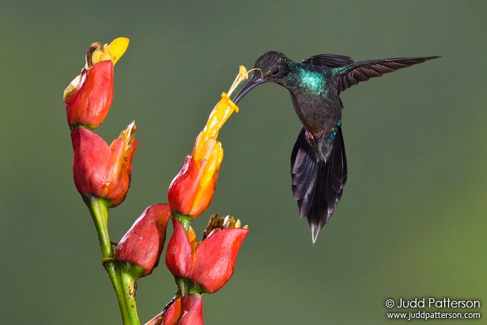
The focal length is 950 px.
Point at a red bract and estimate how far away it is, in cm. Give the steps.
Position in the image: (103, 164)
Edge pixels: (100, 137), (109, 207)
Apparent size = sqrt((109 - 100)^2 + (207 - 137)^2) = 71 px
Real size: about 3.7 cm
Depth = focal length * real size / apparent size = 950 * 3.7 / 71 = 49.5 cm
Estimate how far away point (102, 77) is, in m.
0.511
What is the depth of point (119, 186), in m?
0.503
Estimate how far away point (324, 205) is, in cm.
72.3
